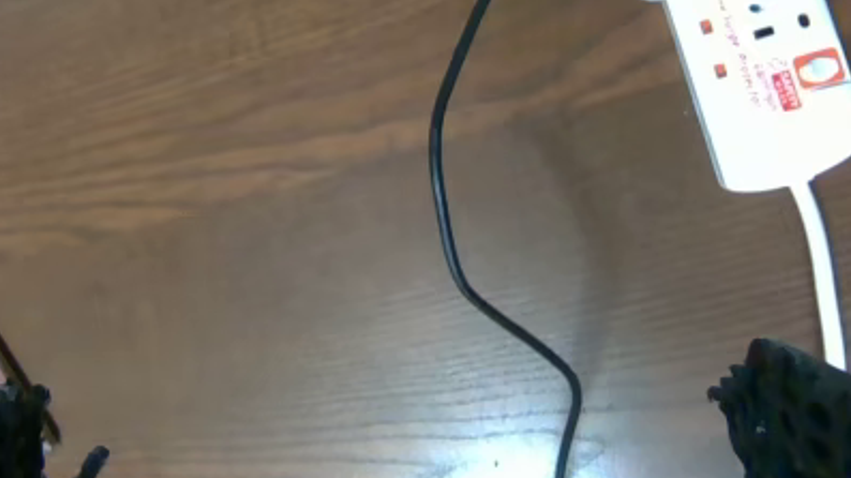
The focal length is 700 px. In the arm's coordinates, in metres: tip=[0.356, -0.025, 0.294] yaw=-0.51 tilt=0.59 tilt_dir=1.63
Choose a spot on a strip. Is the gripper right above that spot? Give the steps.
Strip: pixel (747, 22)
Spot straight below the gripper: (551, 262)
Offset right in the picture ≈ 0.095 m
Offset up in the picture ≈ 0.119 m
Picture right, in the arm's axes = (cos(yaw), sin(yaw)) = (cos(-0.51), sin(-0.51)) = (0.873, -0.488)
Picture up, in the arm's axes = (-sin(yaw), cos(yaw)) = (0.488, 0.873)
Move = offset right × picture right + offset up × picture up = 0.095 × (0.873, -0.488) + 0.119 × (0.488, 0.873) = (0.141, 0.058) m
New position = tip + move = (0.356, -0.025) + (0.141, 0.058) = (0.497, 0.033) m
Distance to move = √(0.141² + 0.058²) = 0.152 m
Lined up (within 0.02 m)? 0.152 ≥ 0.02, so no
